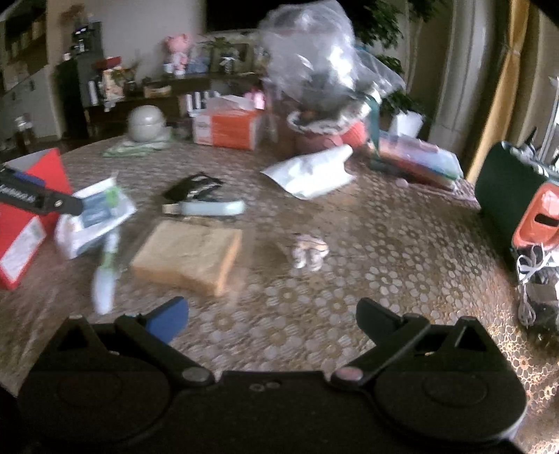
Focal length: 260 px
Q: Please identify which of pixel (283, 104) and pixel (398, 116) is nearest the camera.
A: pixel (283, 104)
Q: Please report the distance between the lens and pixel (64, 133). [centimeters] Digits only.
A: 211.2
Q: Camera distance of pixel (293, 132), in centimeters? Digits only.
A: 43.6
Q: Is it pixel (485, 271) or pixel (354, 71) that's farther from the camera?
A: pixel (354, 71)
